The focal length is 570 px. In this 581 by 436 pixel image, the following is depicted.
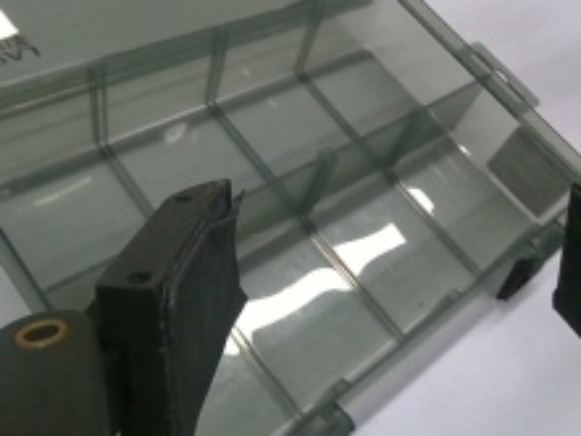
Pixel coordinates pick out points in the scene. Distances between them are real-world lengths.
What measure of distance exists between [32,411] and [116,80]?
0.537 ft

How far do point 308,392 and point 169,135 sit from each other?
0.374 ft

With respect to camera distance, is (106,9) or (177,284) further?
(106,9)

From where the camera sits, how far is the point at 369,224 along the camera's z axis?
23.2 centimetres

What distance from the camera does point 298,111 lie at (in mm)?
257

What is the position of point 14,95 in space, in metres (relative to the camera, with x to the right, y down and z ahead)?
(-0.084, -0.037, 0.182)

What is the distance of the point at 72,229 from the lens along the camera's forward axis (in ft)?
0.661

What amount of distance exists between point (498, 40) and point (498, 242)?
0.147m

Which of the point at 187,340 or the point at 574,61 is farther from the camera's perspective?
the point at 574,61

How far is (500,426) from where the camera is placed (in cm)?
19.9

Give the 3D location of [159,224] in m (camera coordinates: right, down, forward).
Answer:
(-0.019, 0.001, 0.084)

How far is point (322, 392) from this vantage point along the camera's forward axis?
0.625 ft

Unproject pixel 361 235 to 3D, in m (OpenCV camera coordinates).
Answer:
(0.029, 0.007, 0.228)

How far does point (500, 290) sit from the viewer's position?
219 mm

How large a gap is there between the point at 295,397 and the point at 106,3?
193 millimetres

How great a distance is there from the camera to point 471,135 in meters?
0.261

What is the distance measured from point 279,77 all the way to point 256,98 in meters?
0.019

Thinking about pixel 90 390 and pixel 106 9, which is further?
pixel 106 9

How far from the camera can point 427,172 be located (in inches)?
10.04

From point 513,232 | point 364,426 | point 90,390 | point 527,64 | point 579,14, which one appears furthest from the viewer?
point 579,14

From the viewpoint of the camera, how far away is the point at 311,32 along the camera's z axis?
0.252 m

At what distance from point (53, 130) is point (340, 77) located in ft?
0.436

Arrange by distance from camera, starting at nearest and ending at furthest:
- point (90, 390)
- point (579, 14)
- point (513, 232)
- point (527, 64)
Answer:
1. point (90, 390)
2. point (513, 232)
3. point (527, 64)
4. point (579, 14)
